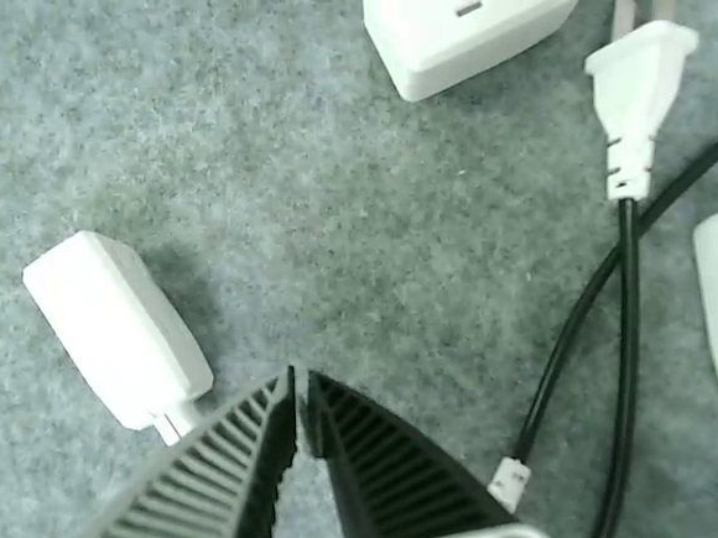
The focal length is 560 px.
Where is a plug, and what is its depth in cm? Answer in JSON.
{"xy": [119, 328], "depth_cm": 13.6}
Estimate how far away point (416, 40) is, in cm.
13.5
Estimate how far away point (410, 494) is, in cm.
8.8
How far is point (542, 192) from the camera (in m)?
0.150
